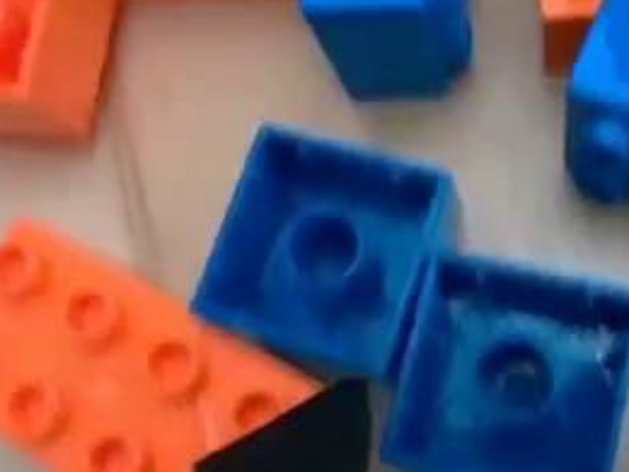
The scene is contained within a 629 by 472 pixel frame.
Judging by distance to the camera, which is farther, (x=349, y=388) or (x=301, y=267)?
(x=301, y=267)

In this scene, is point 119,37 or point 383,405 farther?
point 119,37

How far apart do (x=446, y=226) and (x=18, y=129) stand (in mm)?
84

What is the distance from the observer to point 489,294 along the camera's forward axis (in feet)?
0.377

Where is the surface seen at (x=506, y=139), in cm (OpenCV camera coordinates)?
(3.5, -1.7, 13.7)

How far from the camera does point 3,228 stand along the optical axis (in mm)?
162

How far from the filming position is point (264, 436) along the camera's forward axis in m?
0.083

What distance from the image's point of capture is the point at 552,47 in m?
0.129

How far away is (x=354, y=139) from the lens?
145 millimetres

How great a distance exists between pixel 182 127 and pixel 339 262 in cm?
4.9

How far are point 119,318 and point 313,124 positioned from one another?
0.050 metres

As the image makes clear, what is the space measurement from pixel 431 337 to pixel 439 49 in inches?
1.91

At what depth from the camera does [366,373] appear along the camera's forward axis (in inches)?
4.49

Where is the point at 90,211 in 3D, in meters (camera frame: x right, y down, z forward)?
(-0.041, -0.004, 0.157)

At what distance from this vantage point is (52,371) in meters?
0.128

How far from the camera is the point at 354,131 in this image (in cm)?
14.6

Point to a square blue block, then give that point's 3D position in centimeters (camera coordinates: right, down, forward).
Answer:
(514,376), at (3.0, 2.1, 11.2)
